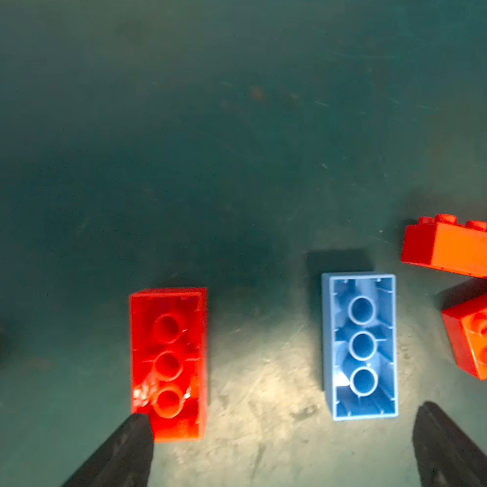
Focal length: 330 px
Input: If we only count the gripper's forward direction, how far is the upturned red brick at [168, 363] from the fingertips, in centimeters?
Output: 4.9 cm
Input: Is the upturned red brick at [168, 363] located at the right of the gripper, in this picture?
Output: No
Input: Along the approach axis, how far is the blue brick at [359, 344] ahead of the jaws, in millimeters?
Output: 59 mm
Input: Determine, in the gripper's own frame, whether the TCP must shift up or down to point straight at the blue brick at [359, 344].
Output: Down
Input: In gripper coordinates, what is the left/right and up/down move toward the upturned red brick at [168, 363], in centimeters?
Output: Left by 5.0 cm, then down by 3.8 cm
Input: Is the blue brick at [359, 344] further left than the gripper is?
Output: No
